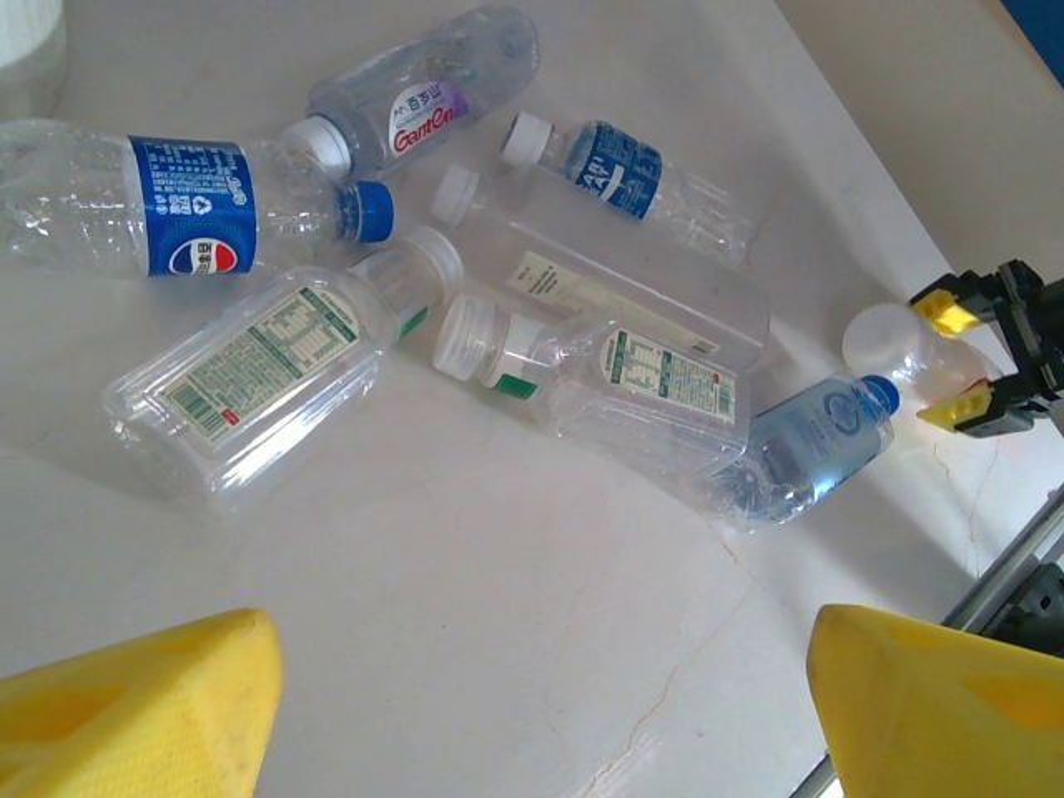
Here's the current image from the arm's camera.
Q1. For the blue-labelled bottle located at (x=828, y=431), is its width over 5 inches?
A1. Nope.

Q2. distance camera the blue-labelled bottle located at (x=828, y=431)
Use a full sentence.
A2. The range from the camera to the blue-labelled bottle located at (x=828, y=431) is 14.5 inches.

